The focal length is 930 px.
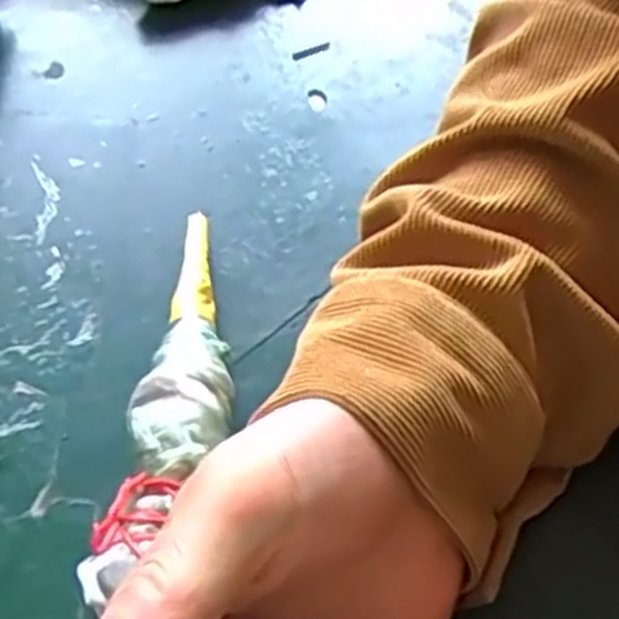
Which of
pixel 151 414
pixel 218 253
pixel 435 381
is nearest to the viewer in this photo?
pixel 435 381

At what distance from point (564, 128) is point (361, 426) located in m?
0.129

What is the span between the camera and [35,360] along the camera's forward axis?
33.6cm

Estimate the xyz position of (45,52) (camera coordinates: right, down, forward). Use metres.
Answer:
(-0.122, -0.119, 0.430)

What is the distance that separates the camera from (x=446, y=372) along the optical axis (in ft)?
0.814

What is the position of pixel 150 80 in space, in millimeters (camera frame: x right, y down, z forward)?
(-73, -104, 425)

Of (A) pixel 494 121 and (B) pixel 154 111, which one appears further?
(B) pixel 154 111

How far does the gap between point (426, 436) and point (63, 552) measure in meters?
0.129

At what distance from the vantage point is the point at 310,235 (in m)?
0.372

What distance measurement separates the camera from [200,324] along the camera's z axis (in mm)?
327

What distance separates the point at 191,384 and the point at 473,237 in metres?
0.099

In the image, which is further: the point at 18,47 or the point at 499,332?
the point at 18,47

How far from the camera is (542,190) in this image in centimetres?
29.7

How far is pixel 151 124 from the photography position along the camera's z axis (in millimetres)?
406

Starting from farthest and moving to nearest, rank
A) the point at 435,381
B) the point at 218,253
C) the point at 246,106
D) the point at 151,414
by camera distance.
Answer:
the point at 246,106, the point at 218,253, the point at 151,414, the point at 435,381

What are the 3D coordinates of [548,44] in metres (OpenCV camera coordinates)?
(0.080, -0.089, 0.324)

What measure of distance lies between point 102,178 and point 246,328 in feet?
0.326

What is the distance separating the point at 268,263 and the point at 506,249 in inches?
4.43

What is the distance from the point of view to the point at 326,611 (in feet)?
0.814

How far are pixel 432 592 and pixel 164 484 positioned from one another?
0.275 ft

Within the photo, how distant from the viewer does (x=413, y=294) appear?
0.859 feet

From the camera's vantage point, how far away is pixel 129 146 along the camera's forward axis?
0.398 metres

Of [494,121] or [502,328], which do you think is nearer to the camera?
[502,328]
